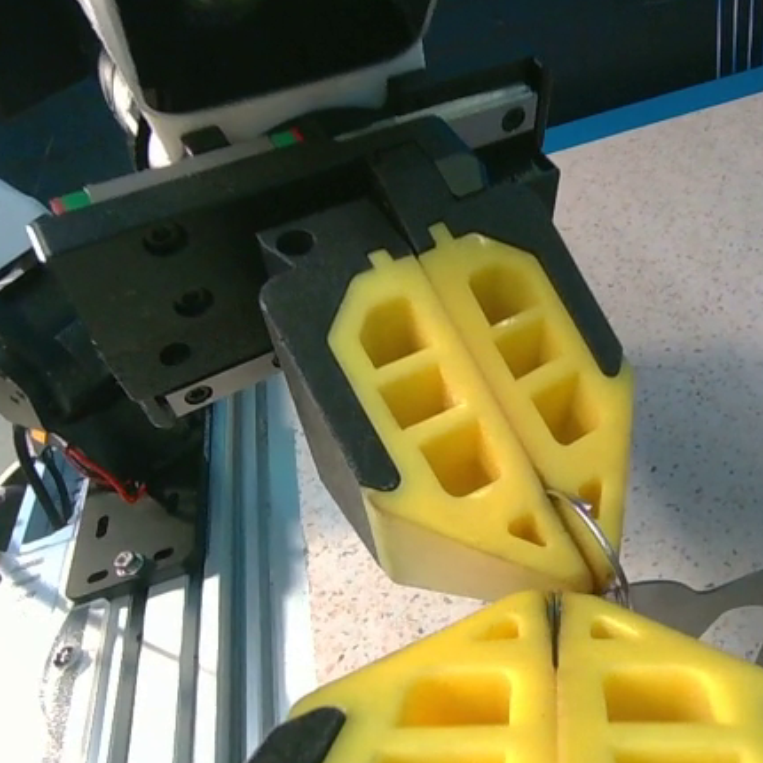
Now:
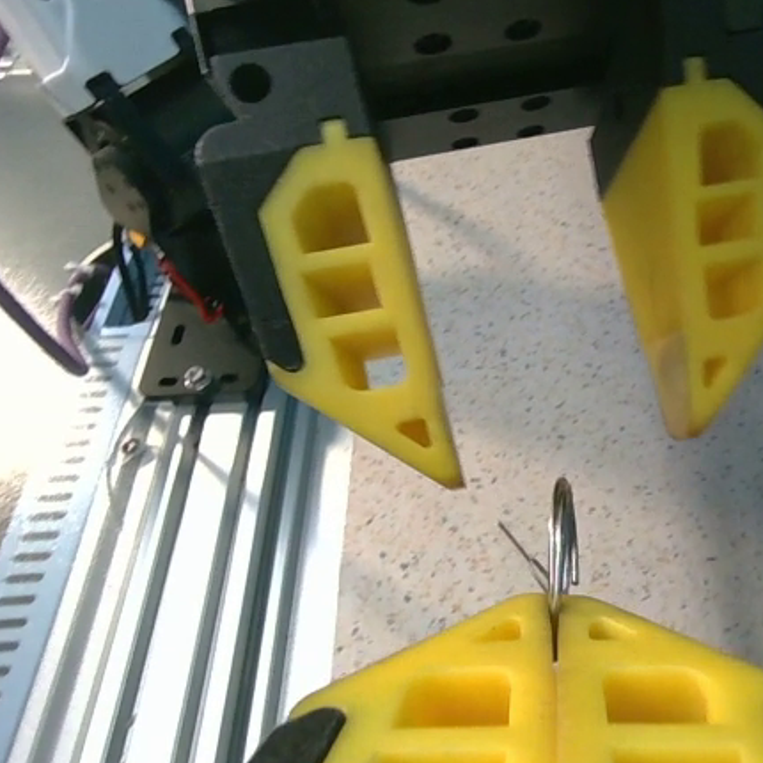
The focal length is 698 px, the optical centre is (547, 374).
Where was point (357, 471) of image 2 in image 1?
[318, 608]
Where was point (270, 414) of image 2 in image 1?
[214, 579]
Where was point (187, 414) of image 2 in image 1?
[123, 606]
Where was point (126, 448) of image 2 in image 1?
[60, 659]
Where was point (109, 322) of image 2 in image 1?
[27, 538]
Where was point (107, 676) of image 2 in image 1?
out of view
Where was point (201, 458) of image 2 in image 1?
[146, 646]
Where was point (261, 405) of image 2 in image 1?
[204, 572]
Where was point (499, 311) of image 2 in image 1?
hidden
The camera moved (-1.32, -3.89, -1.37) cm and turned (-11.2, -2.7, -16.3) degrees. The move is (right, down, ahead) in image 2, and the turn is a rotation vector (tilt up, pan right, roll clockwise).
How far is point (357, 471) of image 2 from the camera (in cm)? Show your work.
In image 1: (318, 608)
Lens distortion: small
With the camera's turn undone = (318, 608) rotated by (11.2, 2.7, 16.3) degrees = (326, 399)
Shift in y = 399 - 471 = -72 px
Pixels from centre = 399 - 374 = 25 px
Depth = (focal length * move down - pixels from centre * move ahead) / shift = (698 * (-3.89) - 25 * (-1.37)) / (-72) = (-2715.22 - (-34.25)) / (-72) = -2680.97 / (-72) = 37.2 cm
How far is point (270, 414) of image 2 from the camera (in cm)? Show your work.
In image 1: (214, 579)
Lens distortion: small
With the camera's turn undone = (214, 579) rotated by (11.2, 2.7, 16.3) degrees = (238, 345)
Shift in y = 345 - 414 = -69 px
Pixels from centre = 345 - 374 = -29 px
Depth = (focal length * move down - pixels from centre * move ahead) / shift = (698 * (-3.89) - (-29) * (-1.37)) / (-69) = (-2715.22 - 39.73) / (-69) = -2754.95 / (-69) = 39.9 cm
